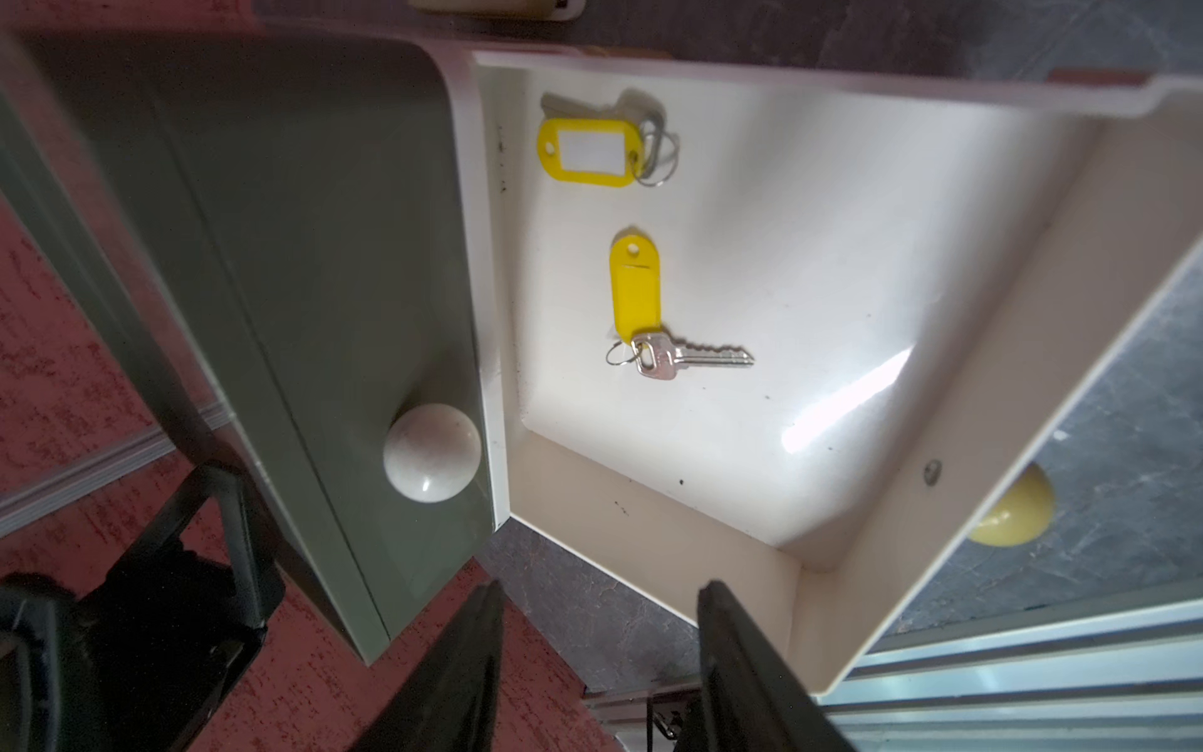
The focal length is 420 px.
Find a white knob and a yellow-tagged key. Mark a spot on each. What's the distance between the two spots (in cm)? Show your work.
White knob: at (432, 442), depth ≈ 12.6 cm
Yellow-tagged key: at (632, 254), depth ≈ 17.8 cm
Offset across the image ≈ 9.2 cm
Depth offset = 17.8 - 12.6 = 5.2 cm
Total distance = sqrt(offset across the image^2 + depth offset^2) = sqrt(9.2^2 + 5.2^2) = 10.6 cm
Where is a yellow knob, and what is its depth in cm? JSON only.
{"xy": [1017, 521], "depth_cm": 11.9}
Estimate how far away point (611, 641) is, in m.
0.541
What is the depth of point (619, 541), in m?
0.218
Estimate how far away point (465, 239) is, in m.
0.131
